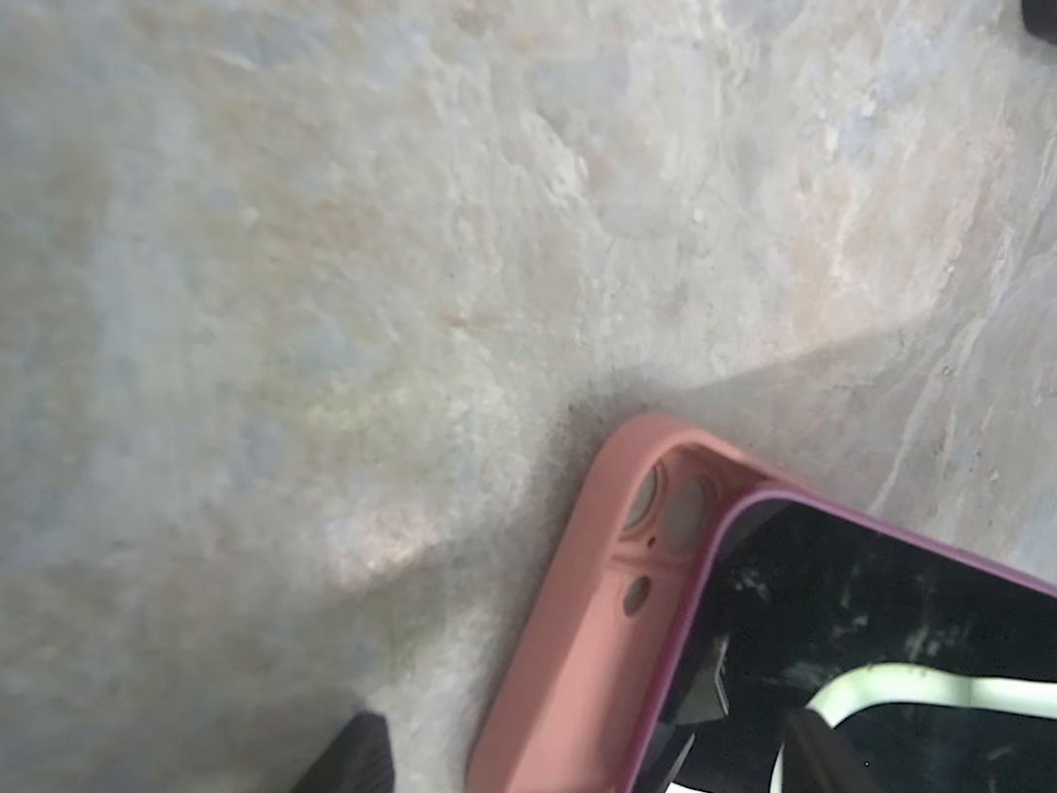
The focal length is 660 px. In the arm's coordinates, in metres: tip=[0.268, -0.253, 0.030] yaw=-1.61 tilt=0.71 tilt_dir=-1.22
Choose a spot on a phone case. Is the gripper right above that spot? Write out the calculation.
Phone case: pixel (670, 477)
Going straight down, the gripper lands at: (527, 698)
Offset right in the image ≈ 0.030 m
Offset up in the image ≈ 0.028 m
Image right, in the arm's axes = (cos(yaw), sin(yaw)) = (cos(-1.61), sin(-1.61)) = (-0.039, -0.999)
Image up, in the arm's axes = (-sin(yaw), cos(yaw)) = (0.999, -0.039)
Move = offset right × image right + offset up × image up = 0.030 × (-0.039, -0.999) + 0.028 × (0.999, -0.039) = (0.027, -0.031) m
Goal = tip + move = (0.268, -0.253) + (0.027, -0.031) = (0.295, -0.284) m
Length of the move = √(0.027² + (-0.031)²) = 0.041 m
Lined up (within 0.02 m)? 0.041 ≥ 0.02, so no
